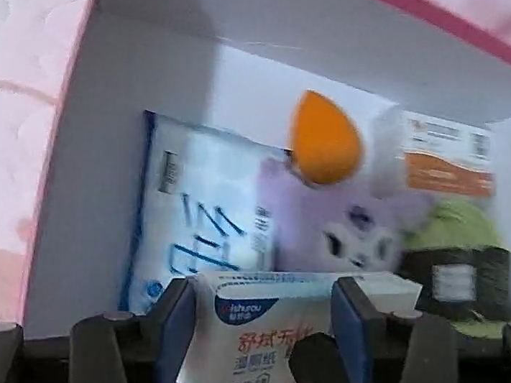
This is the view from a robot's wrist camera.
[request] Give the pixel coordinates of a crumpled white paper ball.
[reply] I can't see the crumpled white paper ball here.
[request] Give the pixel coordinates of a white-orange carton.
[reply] (445, 155)
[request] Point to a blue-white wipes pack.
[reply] (182, 198)
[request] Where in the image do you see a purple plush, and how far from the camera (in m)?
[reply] (356, 228), 0.28 m
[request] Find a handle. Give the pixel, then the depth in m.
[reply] I don't see the handle anywhere in the frame.
